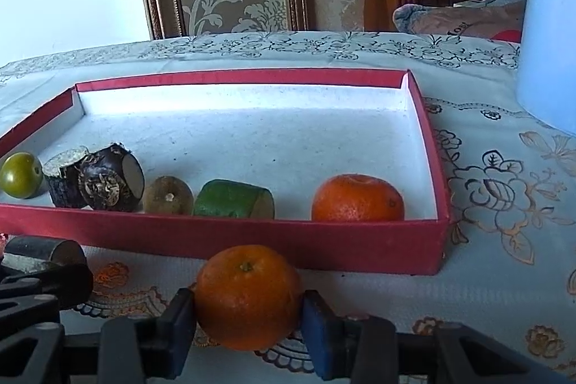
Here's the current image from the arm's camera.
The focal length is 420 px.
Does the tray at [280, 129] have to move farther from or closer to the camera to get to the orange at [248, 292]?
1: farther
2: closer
2: closer
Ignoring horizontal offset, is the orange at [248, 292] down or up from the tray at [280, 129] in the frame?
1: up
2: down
2: down
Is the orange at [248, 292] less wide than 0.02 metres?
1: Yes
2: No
2: No
